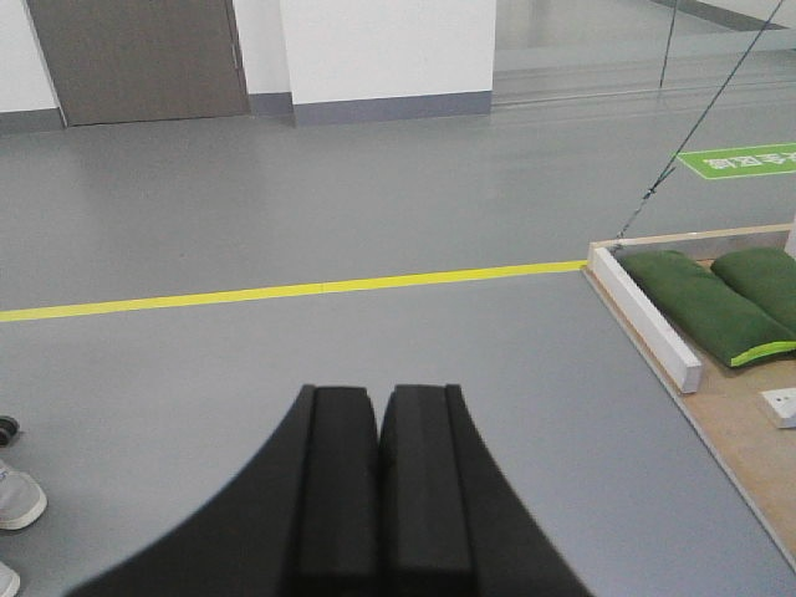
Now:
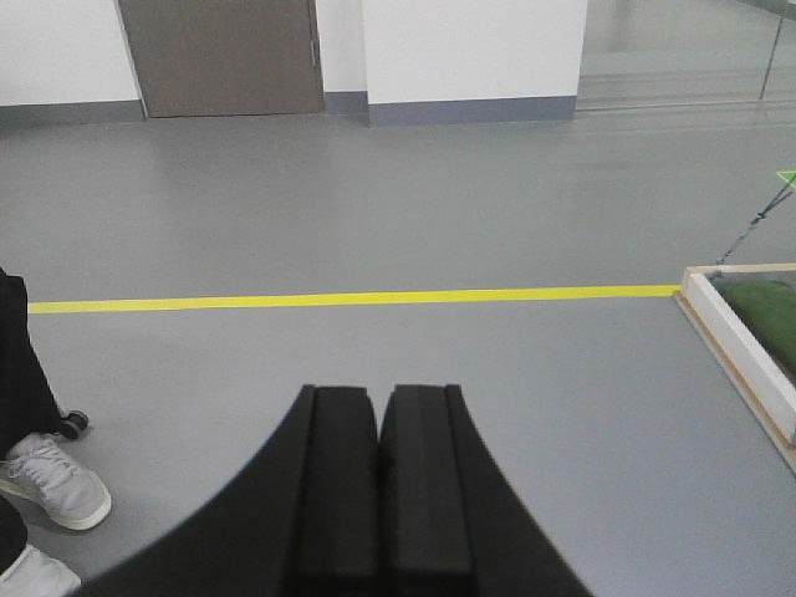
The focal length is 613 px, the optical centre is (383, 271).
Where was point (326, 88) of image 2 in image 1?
[250, 91]
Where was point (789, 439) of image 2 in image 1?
[681, 388]
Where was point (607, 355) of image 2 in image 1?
[523, 327]
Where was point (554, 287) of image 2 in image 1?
[474, 269]
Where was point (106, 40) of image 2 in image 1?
[19, 49]
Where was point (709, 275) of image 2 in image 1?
[611, 248]
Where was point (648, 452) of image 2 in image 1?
[559, 410]
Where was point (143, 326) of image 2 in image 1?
[71, 331]
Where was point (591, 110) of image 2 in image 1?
[506, 104]
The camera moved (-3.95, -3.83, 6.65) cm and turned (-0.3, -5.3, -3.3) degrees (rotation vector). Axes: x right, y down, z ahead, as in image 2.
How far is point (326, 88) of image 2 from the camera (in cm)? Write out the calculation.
In image 1: (250, 91)
Lens distortion: small
Corrected for the turn = (250, 91) rotated by (0.3, 5.3, 3.3) degrees = (319, 85)
Parallax in x = 319 - 326 = -7 px, too small to triangulate
Depth by eye ≈ 305.8 cm
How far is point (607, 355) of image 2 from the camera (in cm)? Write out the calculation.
In image 1: (523, 327)
Lens distortion: small
Corrected for the turn = (523, 327) rotated by (0.3, 5.3, 3.3) degrees = (581, 335)
Parallax in x = 581 - 607 = -26 px
Pixels from centre = 581 - 383 = 198 px
Depth = (focal length * move right - pixels from centre * move ahead) / parallax = (613 * (-3.95) - 198 * 6.65) / (-26) = (-2421.35 - 1316.7) / (-26) = -3738.05 / (-26) = 143.8 cm
